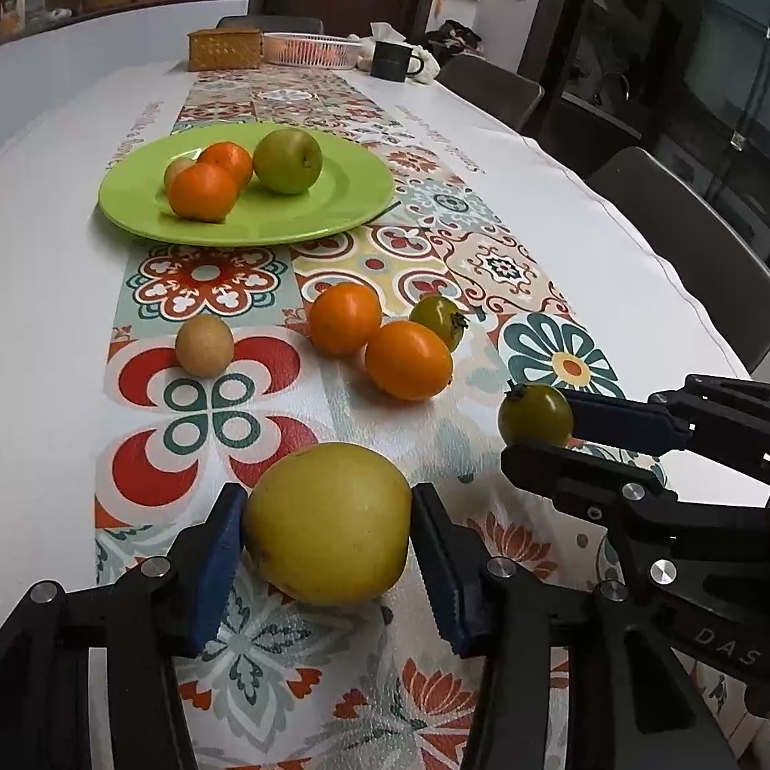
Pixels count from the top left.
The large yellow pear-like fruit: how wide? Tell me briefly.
Around 1.8 inches across.

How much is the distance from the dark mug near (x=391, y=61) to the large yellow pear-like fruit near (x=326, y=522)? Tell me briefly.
roughly 37.7 inches

